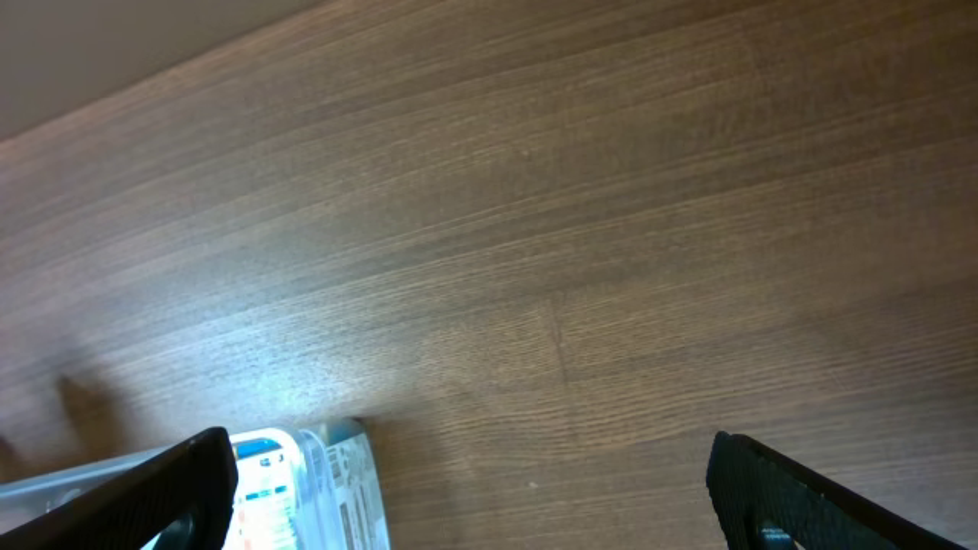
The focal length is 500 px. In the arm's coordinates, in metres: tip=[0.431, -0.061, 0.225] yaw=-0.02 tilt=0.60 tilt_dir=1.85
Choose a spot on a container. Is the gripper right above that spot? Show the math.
Container: pixel (307, 494)
Where the gripper would land: (556, 378)
Offset right in the picture ≈ -0.132 m
Offset up in the picture ≈ -0.062 m
Picture right, in the arm's axes = (cos(yaw), sin(yaw)) = (cos(-0.02), sin(-0.02)) = (1.000, -0.020)
Picture up, in the arm's axes = (-sin(yaw), cos(yaw)) = (0.020, 1.000)
Move = offset right × picture right + offset up × picture up = -0.132 × (1.000, -0.020) + (-0.062) × (0.020, 1.000) = (-0.133, -0.059) m
New position = tip + move = (0.431, -0.061) + (-0.133, -0.059) = (0.298, -0.120) m
Length of the move = √((-0.133)² + (-0.059)²) = 0.145 m
Lined up (within 0.02 m)? 0.145 ≥ 0.02, so no
